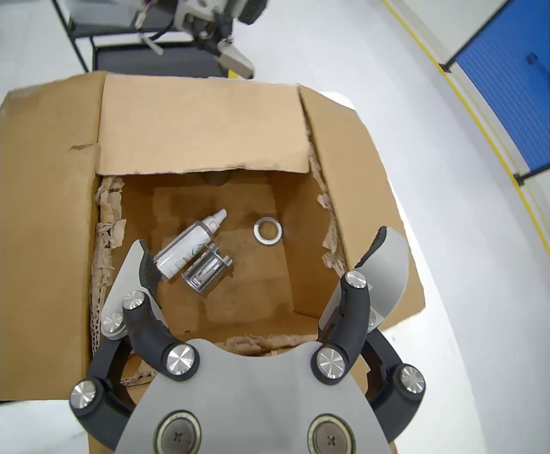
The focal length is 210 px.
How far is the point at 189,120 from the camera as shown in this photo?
222 millimetres

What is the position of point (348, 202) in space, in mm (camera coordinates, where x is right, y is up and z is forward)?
(94, 20, 228)

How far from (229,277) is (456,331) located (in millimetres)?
1518

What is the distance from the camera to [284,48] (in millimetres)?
1560

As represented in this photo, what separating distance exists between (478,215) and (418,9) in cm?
260.3

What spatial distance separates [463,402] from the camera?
341 millimetres

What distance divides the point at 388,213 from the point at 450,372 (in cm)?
38.0

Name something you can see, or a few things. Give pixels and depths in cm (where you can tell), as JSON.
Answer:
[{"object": "bottle", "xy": [189, 246], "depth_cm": 29.7}, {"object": "ring", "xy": [267, 230]}, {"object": "box", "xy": [205, 128], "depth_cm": 22.4}, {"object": "silvery-clear cylinder", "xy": [207, 271]}]

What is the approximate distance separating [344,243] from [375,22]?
308.4cm

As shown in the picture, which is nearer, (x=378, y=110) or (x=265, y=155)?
(x=265, y=155)

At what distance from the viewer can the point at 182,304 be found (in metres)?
0.299

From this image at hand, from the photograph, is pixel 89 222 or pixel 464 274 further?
pixel 464 274

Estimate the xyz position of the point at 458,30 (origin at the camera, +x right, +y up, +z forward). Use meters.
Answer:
(2.076, 2.014, 1.851)

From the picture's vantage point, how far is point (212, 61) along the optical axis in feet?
4.331

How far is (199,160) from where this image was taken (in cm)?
21.3

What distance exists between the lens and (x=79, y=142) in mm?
186

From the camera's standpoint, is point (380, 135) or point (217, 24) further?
point (380, 135)

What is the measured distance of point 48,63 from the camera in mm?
1113
